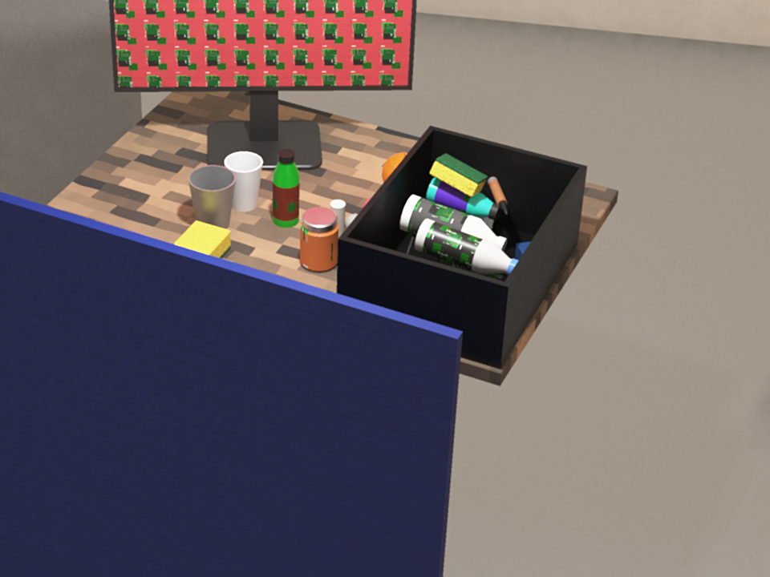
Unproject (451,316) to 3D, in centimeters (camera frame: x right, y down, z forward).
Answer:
(10.9, 4.5, 295.3)

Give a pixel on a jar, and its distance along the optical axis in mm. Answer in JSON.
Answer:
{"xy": [318, 239], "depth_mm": 3125}

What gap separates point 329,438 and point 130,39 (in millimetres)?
932

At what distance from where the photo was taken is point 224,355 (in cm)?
284.2

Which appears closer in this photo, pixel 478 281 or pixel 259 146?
pixel 478 281

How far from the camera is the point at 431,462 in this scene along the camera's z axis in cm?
277.8

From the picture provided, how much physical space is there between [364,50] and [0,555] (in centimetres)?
117.3

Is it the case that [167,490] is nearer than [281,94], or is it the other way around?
[167,490]

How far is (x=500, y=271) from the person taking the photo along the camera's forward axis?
2994mm

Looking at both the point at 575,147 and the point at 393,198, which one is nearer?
the point at 393,198

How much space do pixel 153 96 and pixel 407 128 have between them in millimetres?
727

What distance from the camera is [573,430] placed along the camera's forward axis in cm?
398.8

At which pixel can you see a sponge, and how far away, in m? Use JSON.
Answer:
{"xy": [458, 175], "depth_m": 3.142}

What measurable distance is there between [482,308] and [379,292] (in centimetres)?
18.3

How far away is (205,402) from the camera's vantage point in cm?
292.0

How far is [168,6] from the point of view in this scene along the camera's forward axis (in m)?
3.294

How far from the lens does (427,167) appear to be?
327.7cm

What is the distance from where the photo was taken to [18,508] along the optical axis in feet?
10.777

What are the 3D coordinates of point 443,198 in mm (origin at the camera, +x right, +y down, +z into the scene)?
(103, -160, 3183)
